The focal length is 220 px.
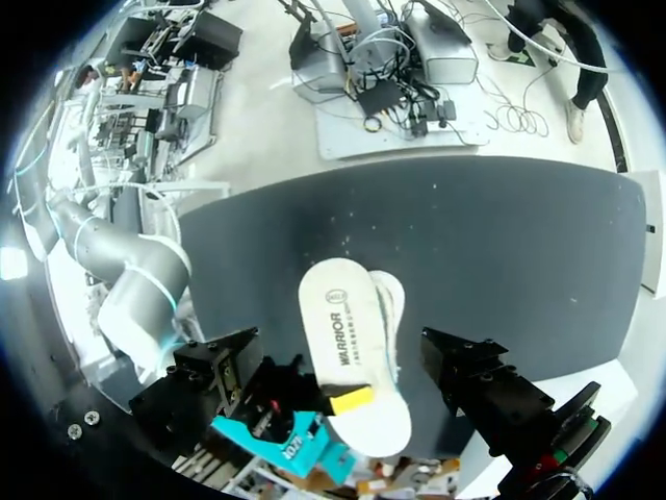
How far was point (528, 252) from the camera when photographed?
22.2cm

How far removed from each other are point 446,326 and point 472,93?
1003 mm

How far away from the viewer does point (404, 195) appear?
0.282m

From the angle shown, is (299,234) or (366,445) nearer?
(366,445)

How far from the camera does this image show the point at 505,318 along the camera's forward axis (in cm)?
25.1

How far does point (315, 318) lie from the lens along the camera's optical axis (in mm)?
177

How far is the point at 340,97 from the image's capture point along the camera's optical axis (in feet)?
2.876

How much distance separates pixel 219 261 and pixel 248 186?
39.36 inches

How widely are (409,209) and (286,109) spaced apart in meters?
1.213

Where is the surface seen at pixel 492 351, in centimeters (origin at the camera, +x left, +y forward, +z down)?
(-5.8, 6.2, 3.6)

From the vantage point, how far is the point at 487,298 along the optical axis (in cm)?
25.9

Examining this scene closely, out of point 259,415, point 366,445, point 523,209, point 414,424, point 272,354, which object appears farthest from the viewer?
point 272,354

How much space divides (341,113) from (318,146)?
206mm

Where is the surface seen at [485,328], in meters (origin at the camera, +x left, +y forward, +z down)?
(-0.221, 0.267, 0.109)

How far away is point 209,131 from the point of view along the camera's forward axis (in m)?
1.310

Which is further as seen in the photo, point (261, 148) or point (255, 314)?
point (261, 148)

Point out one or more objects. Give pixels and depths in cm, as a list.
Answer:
- insole [349,333]: 17.4 cm

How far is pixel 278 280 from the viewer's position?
39.9 centimetres
